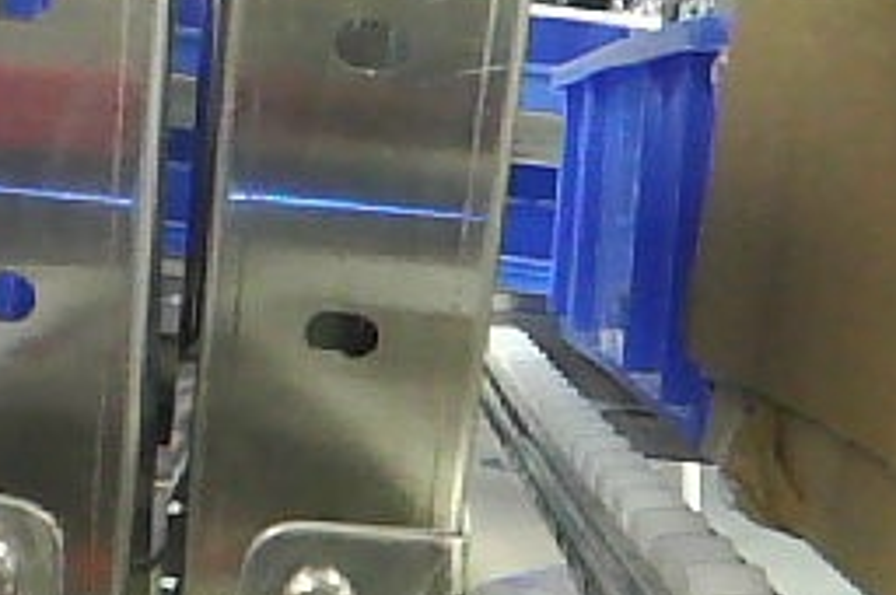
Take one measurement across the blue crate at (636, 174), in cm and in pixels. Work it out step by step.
Actual size ≈ 15.1 cm
Edges: (626, 372), (643, 37)
Size in the image = √((643 - 626)² + (372 - 37)²) = 335 px
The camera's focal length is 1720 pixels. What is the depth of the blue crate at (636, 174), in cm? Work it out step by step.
Depth = focal length × actual size / size in the image = 1720 × 15.1 / 335 = 77.5 cm
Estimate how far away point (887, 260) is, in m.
0.423
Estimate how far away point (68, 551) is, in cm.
29.3
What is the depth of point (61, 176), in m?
0.263
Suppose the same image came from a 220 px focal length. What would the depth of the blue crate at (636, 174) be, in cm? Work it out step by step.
Depth = focal length × actual size / size in the image = 220 × 15.1 / 335 = 9.9 cm
